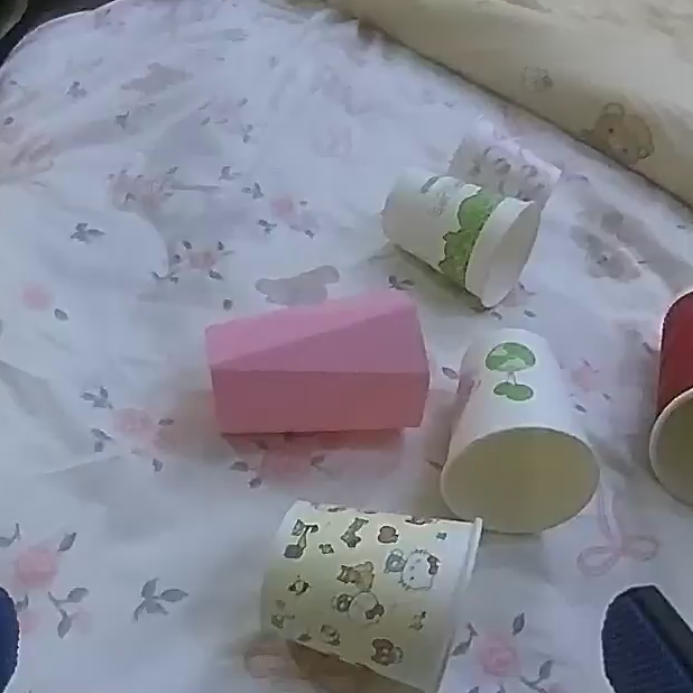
A crop window starts centred on the image; to move it farther from the green-banded cup @ <464, 236>, should it slide right or left?
Answer:
Left.
Is the green-banded cup @ <464, 236> more or less of a hazard to an arm working on the left side of the view than to one on the right?
Answer:
Less.
